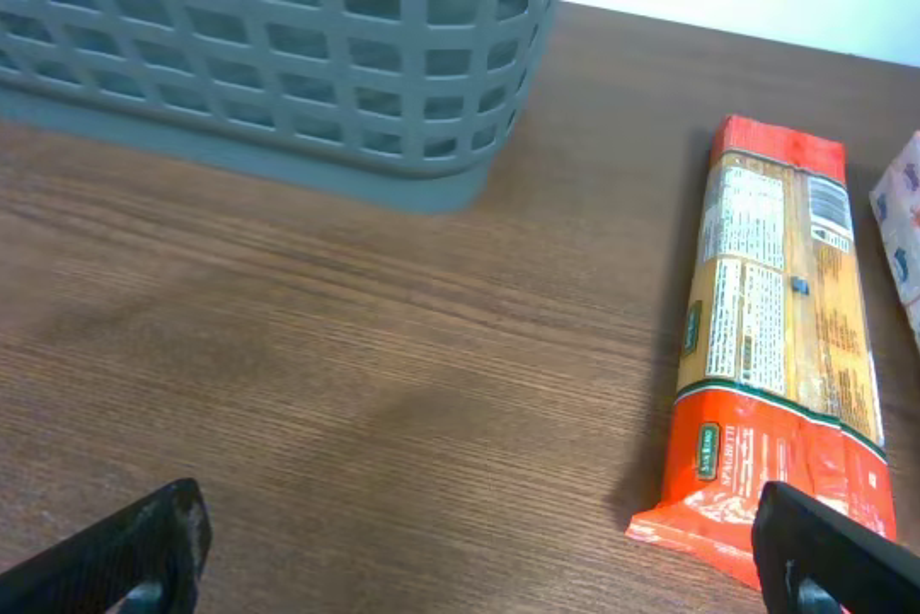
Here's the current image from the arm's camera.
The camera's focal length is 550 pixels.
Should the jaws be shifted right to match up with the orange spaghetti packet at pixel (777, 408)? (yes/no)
Yes.
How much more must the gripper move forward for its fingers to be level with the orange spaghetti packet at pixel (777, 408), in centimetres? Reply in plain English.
Along the gripper's pointing direction, the orange spaghetti packet at pixel (777, 408) lies ahead of the fingertips by 11.0 cm.
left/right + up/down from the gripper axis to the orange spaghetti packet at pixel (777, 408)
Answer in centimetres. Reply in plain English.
The sideways and vertical offset from the gripper's axis to the orange spaghetti packet at pixel (777, 408) is 11.6 cm to the right and 5.6 cm down.
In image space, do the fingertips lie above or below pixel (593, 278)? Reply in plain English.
In the picture, the fingertips are below pixel (593, 278).
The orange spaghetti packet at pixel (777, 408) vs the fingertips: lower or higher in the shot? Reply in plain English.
The orange spaghetti packet at pixel (777, 408) is higher in the shot.
